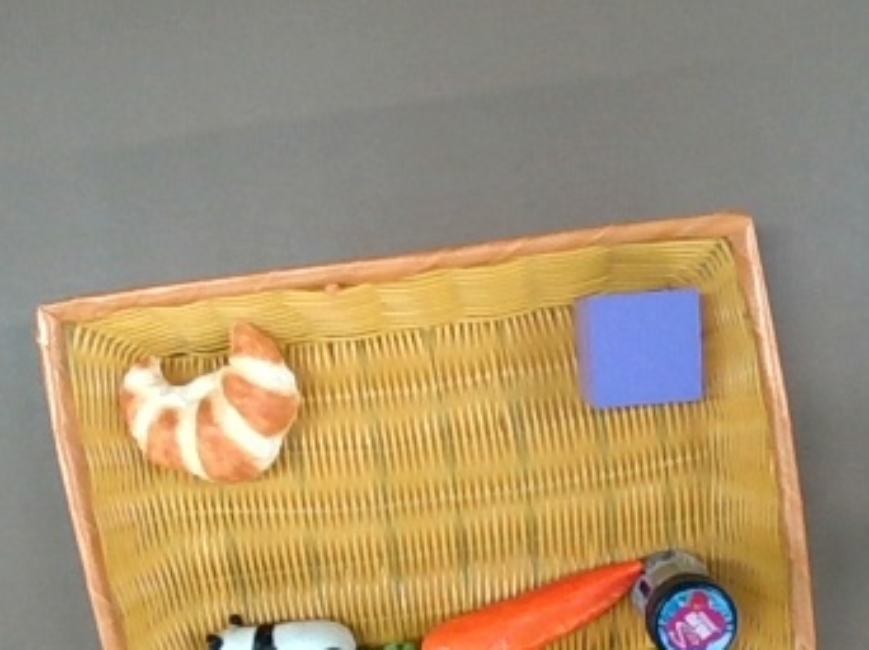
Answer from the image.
[request] Of the block at column 636, row 338 and the orange-yellow woven tray at column 445, row 478, which is physically wider?
1: the block
2: the orange-yellow woven tray
[reply] 2
[request] Going by the photo, to move the block at column 636, row 338 to where the croissant is, would you go right or left?
1: right
2: left
[reply] 2
[request] Image question: is the orange-yellow woven tray at column 445, row 478 up or down from the block at column 636, row 338?
1: down
2: up
[reply] 1
[request] which direction does the block at column 636, row 338 need to be dragged to reach the orange-yellow woven tray at column 445, row 478, right or left?
1: right
2: left
[reply] 2
